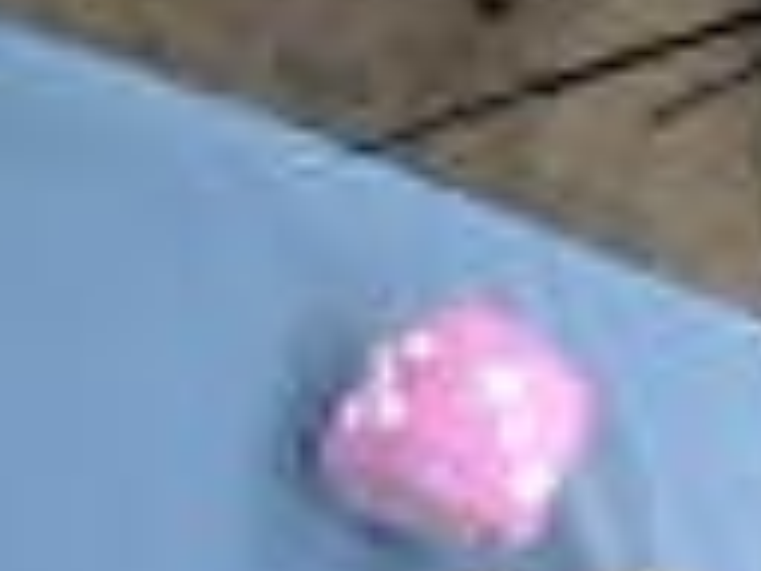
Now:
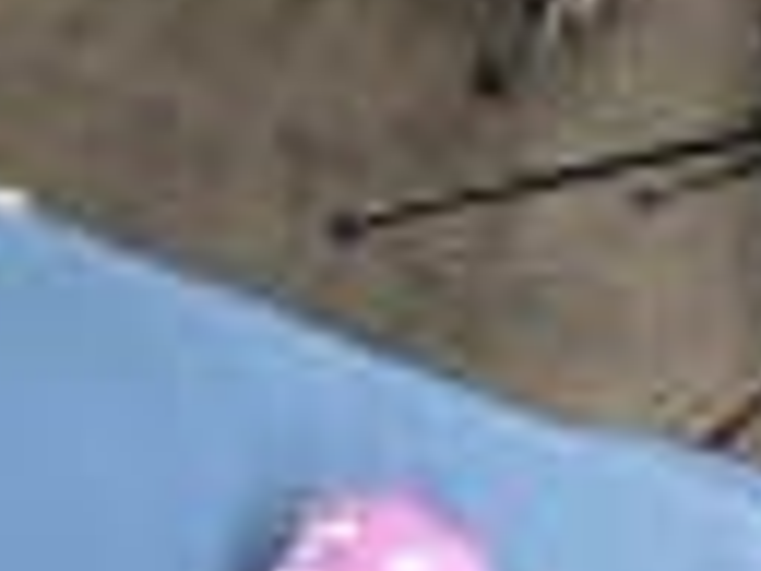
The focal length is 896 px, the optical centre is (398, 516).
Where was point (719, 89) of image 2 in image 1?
[721, 3]
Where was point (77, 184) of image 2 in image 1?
hidden
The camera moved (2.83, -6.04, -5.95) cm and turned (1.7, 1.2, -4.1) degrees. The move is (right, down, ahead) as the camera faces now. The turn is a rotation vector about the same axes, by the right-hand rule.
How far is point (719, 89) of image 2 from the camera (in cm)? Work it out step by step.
Same point in image 1: (721, 3)
Lens distortion: too large to triangulate
Depth by eye: about 174.0 cm
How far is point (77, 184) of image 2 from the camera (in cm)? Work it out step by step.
Same point in image 1: hidden, so can't triangulate
Depth by eye: about 110.8 cm
